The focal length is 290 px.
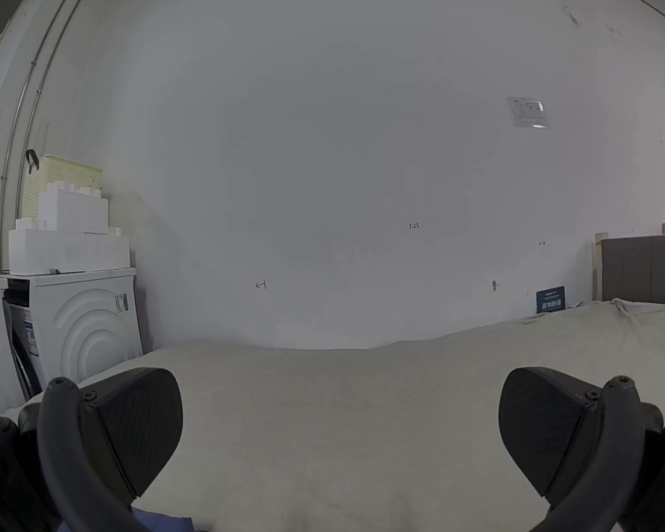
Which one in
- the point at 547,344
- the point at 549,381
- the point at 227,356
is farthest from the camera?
the point at 227,356

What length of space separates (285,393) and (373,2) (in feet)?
5.745

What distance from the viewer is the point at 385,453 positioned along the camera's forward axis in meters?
0.447

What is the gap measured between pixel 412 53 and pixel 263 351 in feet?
4.829

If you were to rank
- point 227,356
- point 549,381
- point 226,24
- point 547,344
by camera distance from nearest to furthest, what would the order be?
point 549,381 < point 547,344 < point 227,356 < point 226,24

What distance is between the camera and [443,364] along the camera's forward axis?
809 mm

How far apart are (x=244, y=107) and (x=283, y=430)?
1.252 meters

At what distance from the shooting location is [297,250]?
114.9cm

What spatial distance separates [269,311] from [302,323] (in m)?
0.143

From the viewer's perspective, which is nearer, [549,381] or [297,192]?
[549,381]

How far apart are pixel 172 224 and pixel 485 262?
4.585 ft

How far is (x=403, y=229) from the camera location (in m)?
1.110

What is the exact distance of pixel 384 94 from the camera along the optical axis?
1079mm

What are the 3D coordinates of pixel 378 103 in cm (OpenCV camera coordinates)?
(19.5, -69.3, 108.4)

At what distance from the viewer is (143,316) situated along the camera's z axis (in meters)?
1.239

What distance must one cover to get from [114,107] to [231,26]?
2.781 feet

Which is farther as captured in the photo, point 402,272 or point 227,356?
point 402,272

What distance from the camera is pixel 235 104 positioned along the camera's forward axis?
1134 millimetres

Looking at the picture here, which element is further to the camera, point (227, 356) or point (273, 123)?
point (273, 123)

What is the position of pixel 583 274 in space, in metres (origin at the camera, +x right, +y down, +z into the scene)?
(1.215, 0.085, 1.048)

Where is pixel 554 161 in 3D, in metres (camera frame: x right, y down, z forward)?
(1.062, -0.464, 1.030)

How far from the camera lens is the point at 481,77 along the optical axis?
40.66 inches

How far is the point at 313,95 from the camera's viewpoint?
110.3 centimetres
